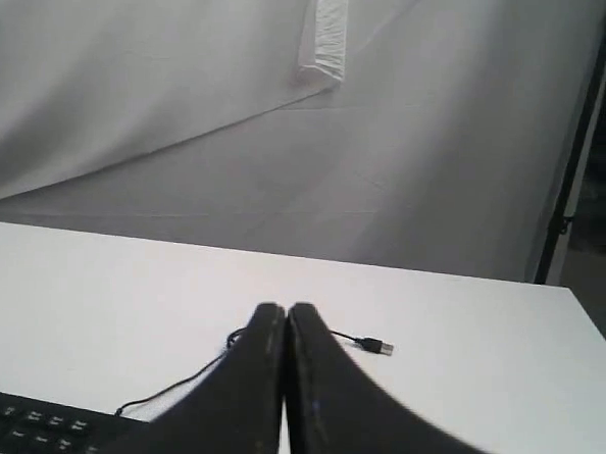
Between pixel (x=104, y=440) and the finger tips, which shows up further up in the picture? The finger tips
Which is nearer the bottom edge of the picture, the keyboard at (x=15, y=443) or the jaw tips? The keyboard at (x=15, y=443)
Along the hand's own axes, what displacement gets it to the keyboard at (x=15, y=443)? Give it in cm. Left by 18.2 centimetres / down by 19.2 centimetres / forward by 17.9 centimetres
